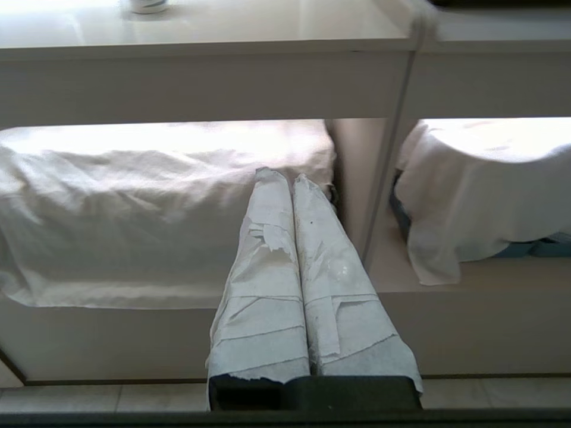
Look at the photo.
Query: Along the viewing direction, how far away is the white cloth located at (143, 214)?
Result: Approximately 75.4 cm.
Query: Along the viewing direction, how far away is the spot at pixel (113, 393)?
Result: Approximately 101.6 cm.
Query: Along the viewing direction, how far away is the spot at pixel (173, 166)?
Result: Approximately 78.1 cm.
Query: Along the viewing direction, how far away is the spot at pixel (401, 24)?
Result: Approximately 47.0 cm.
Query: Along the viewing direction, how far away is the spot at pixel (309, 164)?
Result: Approximately 76.5 cm.
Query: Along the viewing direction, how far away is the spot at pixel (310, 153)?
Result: Approximately 78.3 cm.
